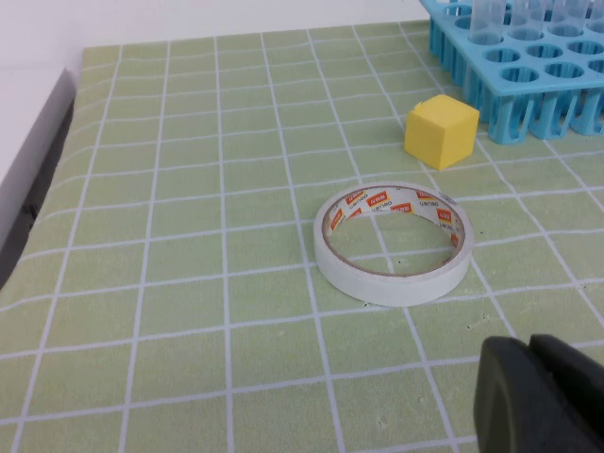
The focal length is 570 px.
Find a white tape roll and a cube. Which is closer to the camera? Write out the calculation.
White tape roll: pixel (391, 290), depth ≈ 32.6 cm
Cube: pixel (441, 123), depth ≈ 42.3 cm
Depths: 32.6 < 42.3
Closer: white tape roll
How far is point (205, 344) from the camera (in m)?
0.317
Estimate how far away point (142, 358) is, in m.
0.312
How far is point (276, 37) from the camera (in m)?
0.668
